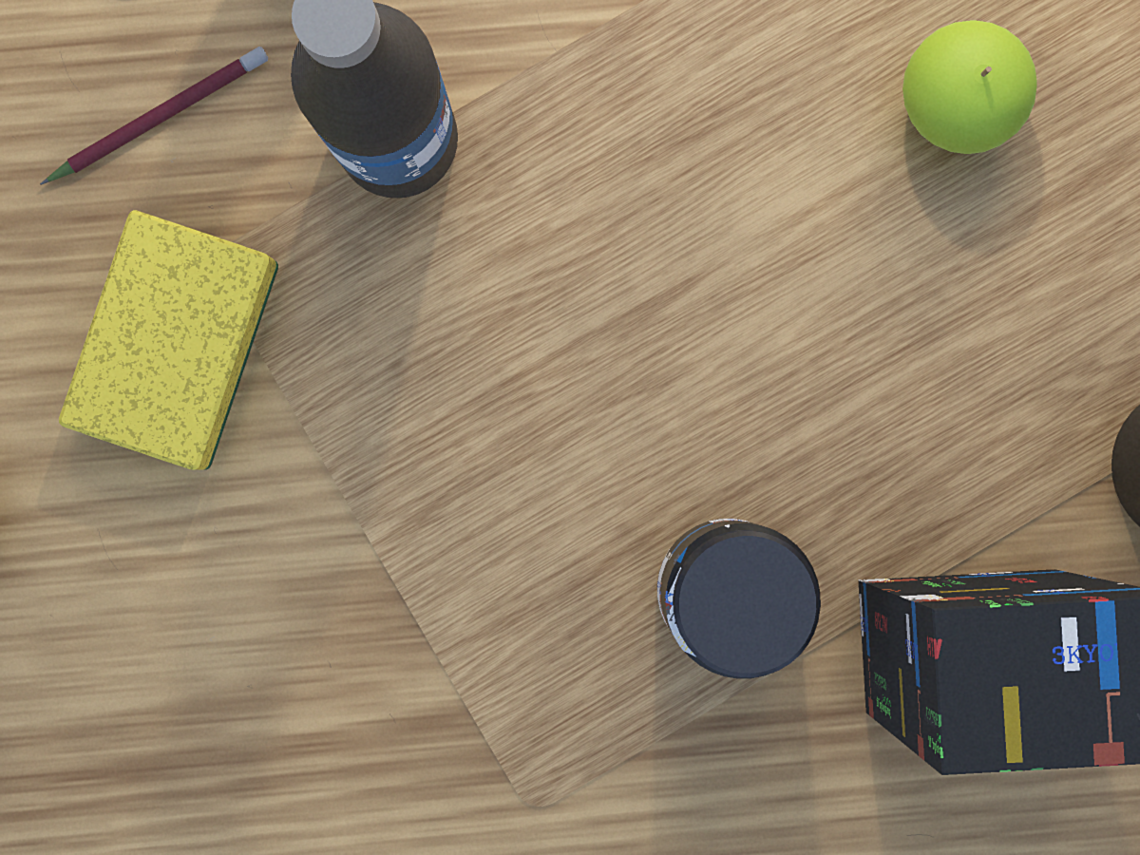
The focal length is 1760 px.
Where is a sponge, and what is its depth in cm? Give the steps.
Pixel: (168, 341)
Opposite edges: (132, 450), (205, 234)
Apparent size = sqrt((205 - 132)^2 + (450 - 234)^2) = 228 px
True size: about 10.7 cm
Depth = focal length * true size / apparent size = 1760 * 10.7 / 228 = 82.6 cm
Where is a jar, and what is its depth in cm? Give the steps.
Pixel: (738, 598)
Opposite edges: (713, 671), (762, 525)
Apparent size = sqrt((762 - 713)^2 + (671 - 525)^2) = 154 px
True size: about 6.6 cm
Depth = focal length * true size / apparent size = 1760 * 6.6 / 154 = 75.4 cm
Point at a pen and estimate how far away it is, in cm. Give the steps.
Pixel: (160, 114)
Opposite edges: (40, 184), (264, 52)
Apparent size = sqrt((264 - 40)^2 + (184 - 52)^2) = 260 px
True size: about 12.7 cm
Depth = focal length * true size / apparent size = 1760 * 12.7 / 260 = 86.0 cm
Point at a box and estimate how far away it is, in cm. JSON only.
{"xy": [1004, 669], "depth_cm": 68.0}
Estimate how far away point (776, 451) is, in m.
0.858
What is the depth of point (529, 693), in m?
0.855
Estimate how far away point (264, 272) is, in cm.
83.1
